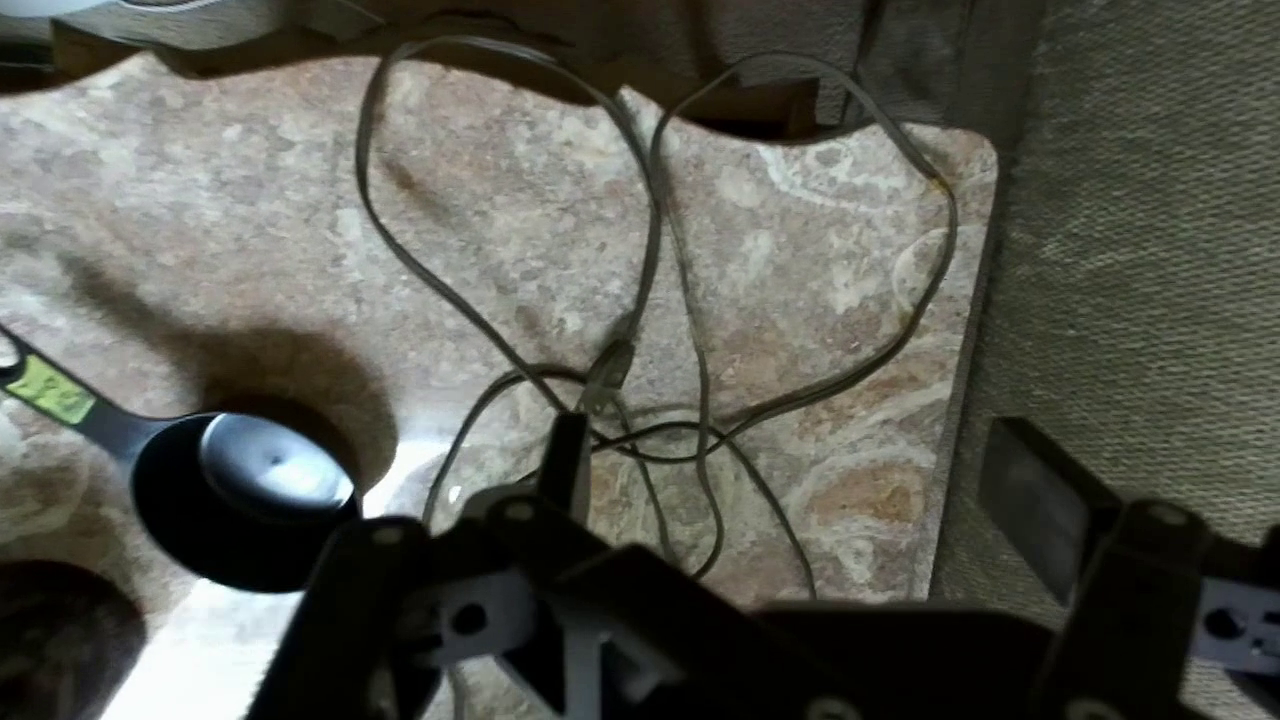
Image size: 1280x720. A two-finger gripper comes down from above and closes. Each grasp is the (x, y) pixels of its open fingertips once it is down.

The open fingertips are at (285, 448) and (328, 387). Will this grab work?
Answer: Yes

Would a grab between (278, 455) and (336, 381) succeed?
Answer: Yes

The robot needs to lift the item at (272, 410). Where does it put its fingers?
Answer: [[294, 441], [322, 395]]

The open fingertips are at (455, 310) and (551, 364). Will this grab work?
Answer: No

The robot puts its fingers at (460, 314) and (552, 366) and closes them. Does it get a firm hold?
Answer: No

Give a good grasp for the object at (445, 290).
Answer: [[475, 350], [521, 313]]

